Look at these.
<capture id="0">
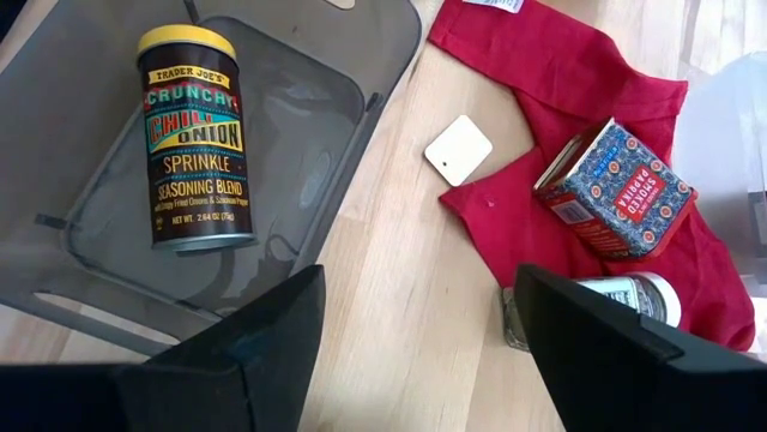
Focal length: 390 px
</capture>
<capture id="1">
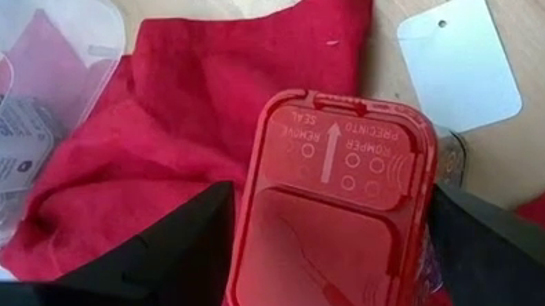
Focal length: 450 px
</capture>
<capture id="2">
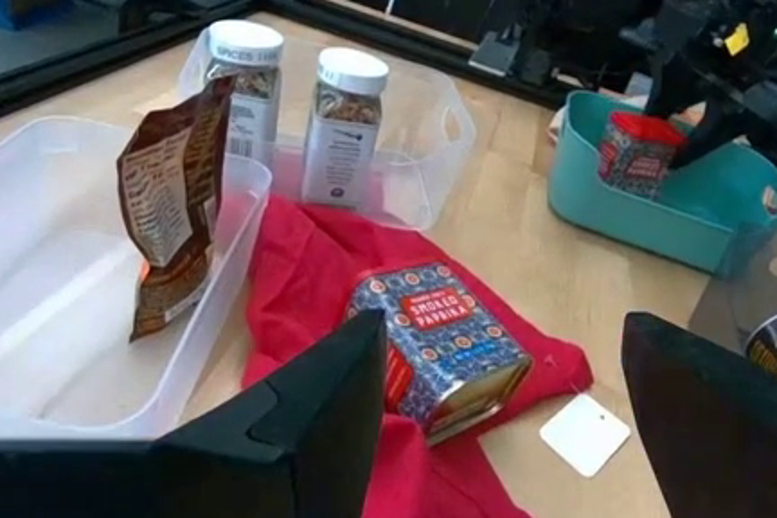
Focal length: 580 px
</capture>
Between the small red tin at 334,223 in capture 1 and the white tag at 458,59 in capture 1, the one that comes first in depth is the small red tin.
